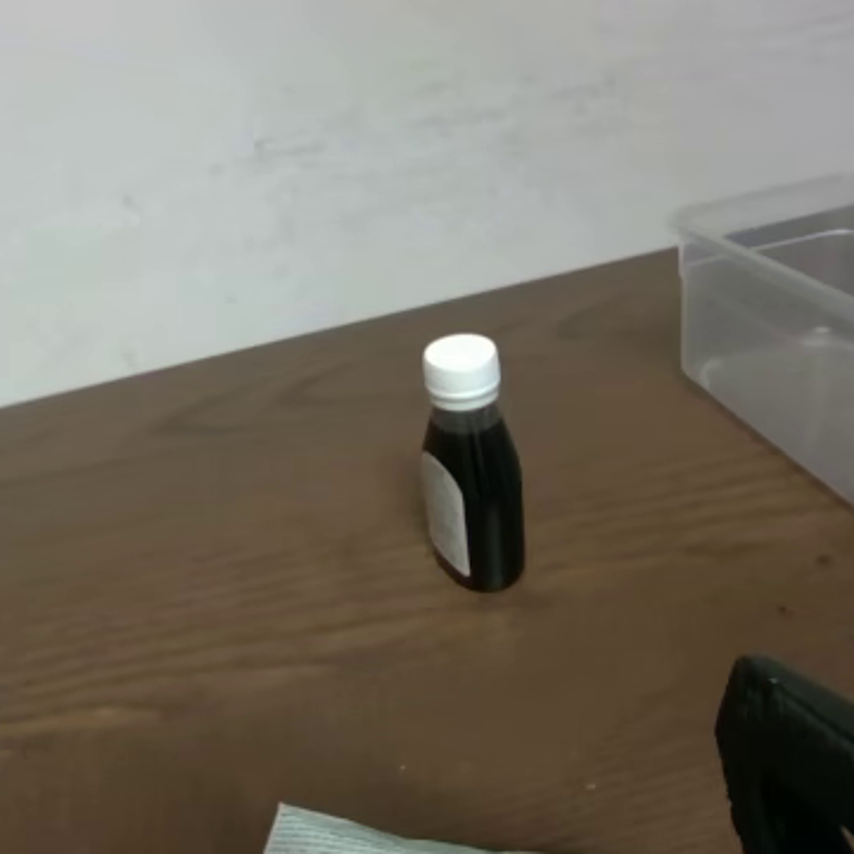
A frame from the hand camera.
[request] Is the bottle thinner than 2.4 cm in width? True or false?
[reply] False
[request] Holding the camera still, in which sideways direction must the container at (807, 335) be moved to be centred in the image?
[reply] Left
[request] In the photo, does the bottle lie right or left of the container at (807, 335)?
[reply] Left
